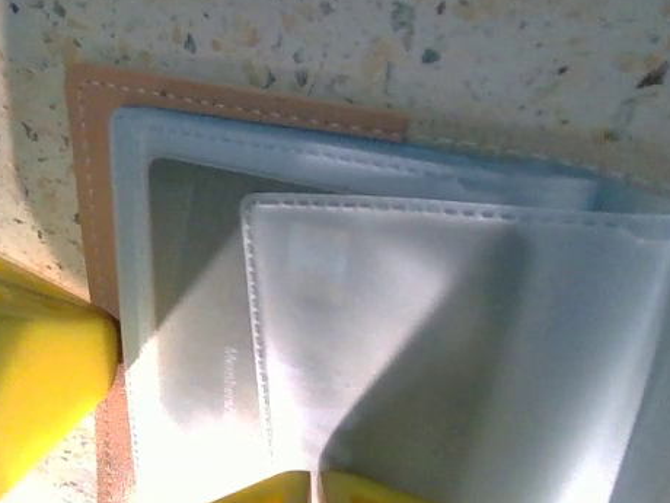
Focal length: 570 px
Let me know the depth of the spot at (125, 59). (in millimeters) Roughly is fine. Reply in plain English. Around 93 mm.
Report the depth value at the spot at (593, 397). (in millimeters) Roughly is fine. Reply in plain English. It's 81 mm away.
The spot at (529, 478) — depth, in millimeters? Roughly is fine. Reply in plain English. About 87 mm.
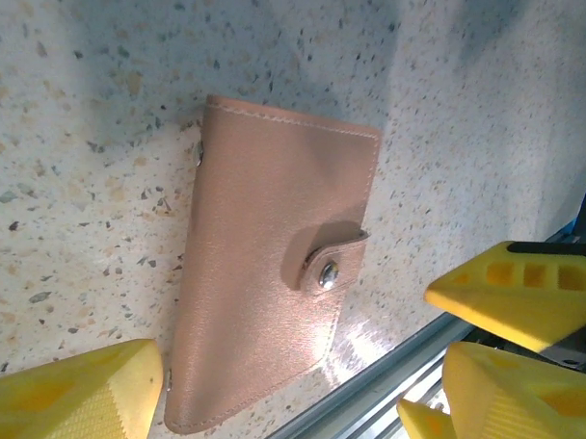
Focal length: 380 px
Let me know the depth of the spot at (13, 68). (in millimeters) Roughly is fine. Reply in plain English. Around 78 mm.
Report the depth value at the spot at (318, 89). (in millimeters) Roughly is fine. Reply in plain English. It's 137 mm away.
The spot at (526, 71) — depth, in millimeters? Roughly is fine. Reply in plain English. About 262 mm.
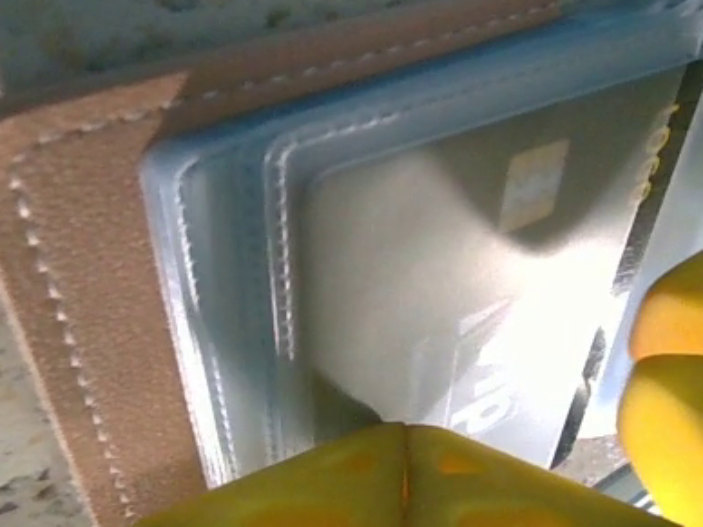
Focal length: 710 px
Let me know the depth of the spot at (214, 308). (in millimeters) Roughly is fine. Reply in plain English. Around 69 mm.
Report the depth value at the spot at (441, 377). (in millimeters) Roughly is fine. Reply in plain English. It's 96 mm away.
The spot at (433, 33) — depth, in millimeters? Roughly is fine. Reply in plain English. About 67 mm.
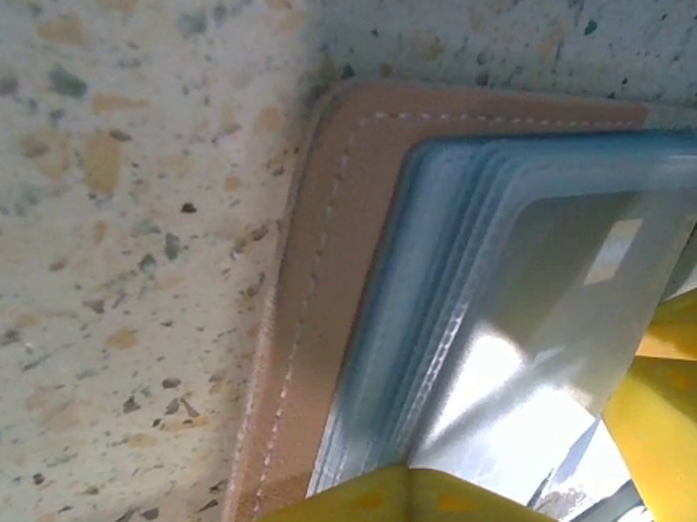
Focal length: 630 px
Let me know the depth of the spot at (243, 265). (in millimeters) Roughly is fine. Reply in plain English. Around 70 mm.
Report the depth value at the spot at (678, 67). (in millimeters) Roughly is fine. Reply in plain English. It's 96 mm away.
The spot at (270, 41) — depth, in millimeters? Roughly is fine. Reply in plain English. About 57 mm.
